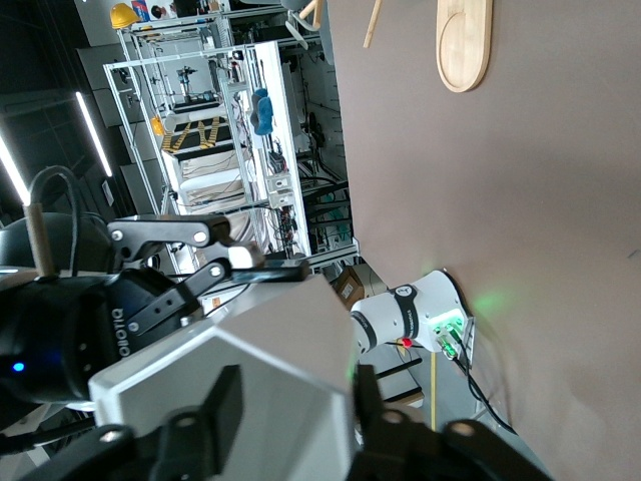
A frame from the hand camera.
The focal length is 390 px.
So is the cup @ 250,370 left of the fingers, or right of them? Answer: left
